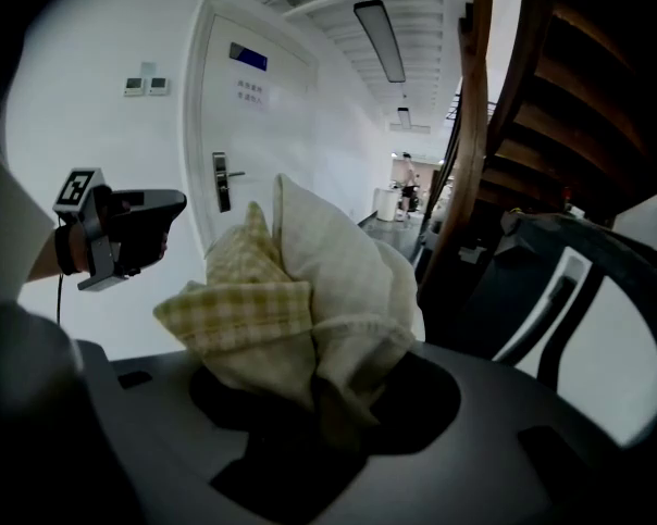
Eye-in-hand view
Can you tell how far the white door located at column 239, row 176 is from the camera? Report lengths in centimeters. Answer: 86
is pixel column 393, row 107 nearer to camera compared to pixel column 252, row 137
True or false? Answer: false
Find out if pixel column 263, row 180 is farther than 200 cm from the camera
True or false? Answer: false
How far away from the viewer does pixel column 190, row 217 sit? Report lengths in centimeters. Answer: 68
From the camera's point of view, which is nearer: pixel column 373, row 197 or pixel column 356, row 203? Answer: pixel column 356, row 203
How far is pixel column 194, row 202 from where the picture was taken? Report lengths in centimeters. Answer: 67
